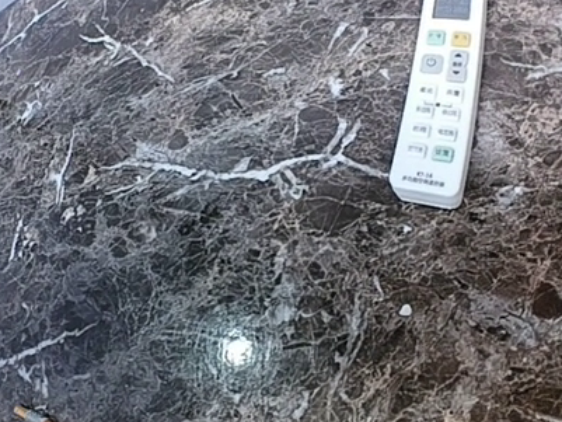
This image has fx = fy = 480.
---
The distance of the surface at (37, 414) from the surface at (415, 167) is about 298 millimetres.
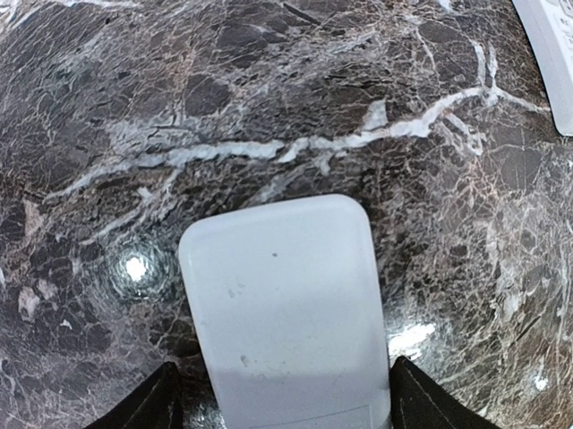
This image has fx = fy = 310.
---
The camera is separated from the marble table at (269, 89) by 99 millimetres.
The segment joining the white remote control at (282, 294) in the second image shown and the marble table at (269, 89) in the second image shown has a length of 67 millimetres.
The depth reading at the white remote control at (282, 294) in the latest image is 79 millimetres.
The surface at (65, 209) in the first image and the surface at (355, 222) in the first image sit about 234 millimetres from each other.
